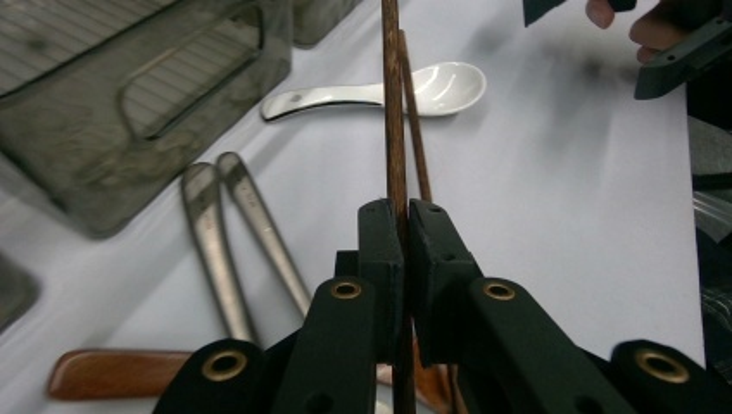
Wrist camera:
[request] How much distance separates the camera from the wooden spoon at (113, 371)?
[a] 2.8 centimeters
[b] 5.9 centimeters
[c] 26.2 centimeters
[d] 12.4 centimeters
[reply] d
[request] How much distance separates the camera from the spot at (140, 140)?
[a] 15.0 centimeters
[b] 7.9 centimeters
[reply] a
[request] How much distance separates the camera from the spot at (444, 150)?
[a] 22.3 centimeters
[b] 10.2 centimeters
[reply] a
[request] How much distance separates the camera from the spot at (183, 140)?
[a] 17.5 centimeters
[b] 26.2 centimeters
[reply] a
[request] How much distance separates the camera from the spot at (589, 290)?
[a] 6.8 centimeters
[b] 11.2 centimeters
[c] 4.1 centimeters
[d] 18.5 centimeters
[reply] d
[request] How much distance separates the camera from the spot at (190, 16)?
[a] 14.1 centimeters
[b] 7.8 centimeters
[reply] a
